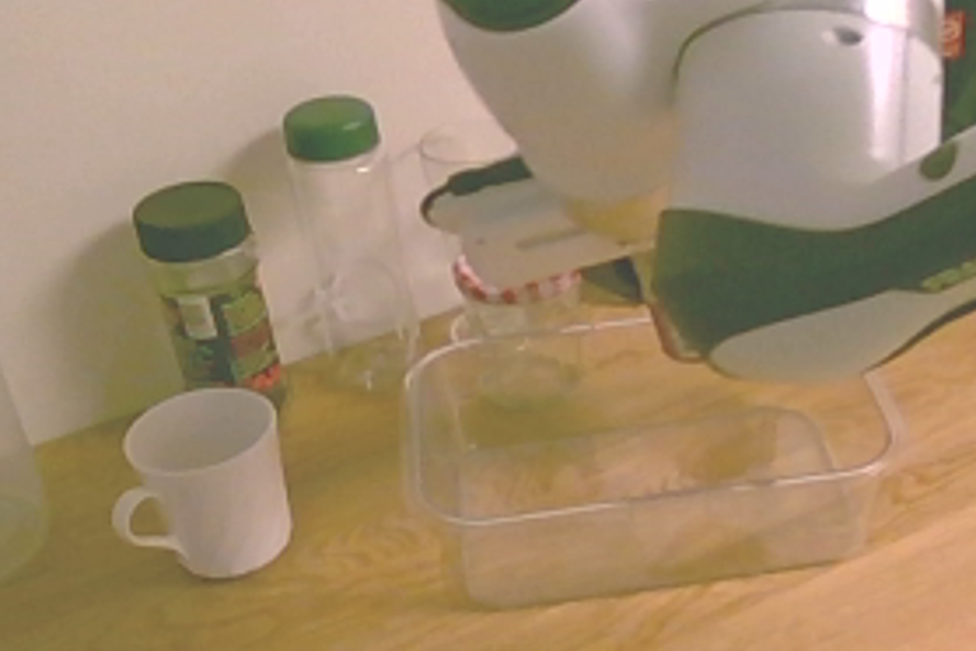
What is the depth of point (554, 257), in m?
0.675
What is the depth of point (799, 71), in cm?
45.7
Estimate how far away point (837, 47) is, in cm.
45.8
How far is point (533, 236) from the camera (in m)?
0.653
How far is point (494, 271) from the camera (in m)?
0.679
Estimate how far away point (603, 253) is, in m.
0.682
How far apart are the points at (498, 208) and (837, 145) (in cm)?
22.1
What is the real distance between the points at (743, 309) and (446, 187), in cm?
21.6
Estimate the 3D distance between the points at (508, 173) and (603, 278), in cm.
12.9
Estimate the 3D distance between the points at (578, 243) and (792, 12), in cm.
22.1
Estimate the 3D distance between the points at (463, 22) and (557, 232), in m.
0.191
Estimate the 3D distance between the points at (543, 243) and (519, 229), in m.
0.026
